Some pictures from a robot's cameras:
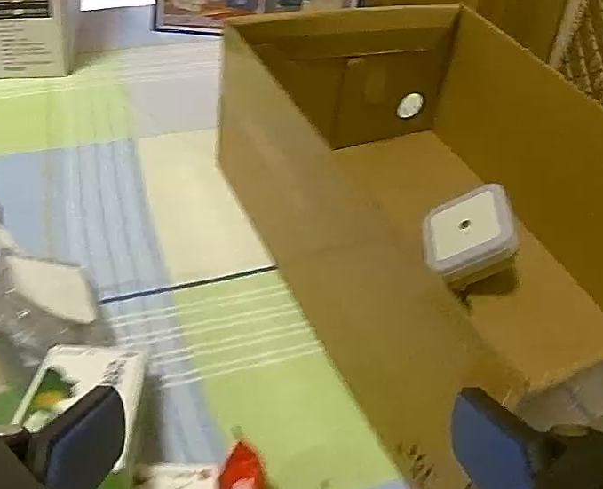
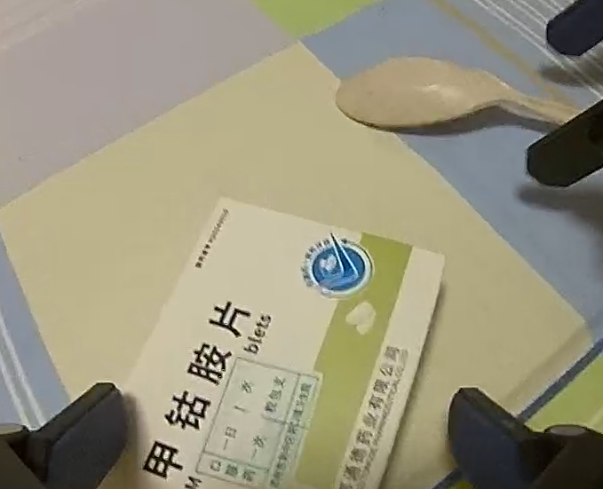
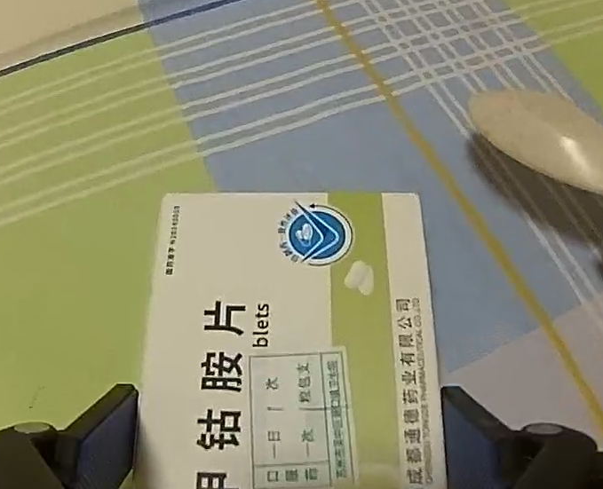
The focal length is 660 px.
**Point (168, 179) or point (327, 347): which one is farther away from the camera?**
point (168, 179)

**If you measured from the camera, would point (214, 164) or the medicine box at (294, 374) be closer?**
medicine box at (294, 374)

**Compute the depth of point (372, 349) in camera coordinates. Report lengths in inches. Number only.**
5.8

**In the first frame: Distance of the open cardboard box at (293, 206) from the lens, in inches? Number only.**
15.5

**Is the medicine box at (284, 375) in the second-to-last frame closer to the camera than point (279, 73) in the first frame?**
yes

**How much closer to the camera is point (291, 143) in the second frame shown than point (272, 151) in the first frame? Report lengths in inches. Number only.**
6.5

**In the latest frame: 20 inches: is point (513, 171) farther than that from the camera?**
no

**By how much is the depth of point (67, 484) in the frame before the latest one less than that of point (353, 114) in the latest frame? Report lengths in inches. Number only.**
4.6

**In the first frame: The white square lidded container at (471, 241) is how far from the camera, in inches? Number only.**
17.0

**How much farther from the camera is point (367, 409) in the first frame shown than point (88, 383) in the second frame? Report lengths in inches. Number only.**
6.7

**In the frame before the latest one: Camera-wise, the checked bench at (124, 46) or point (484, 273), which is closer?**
point (484, 273)

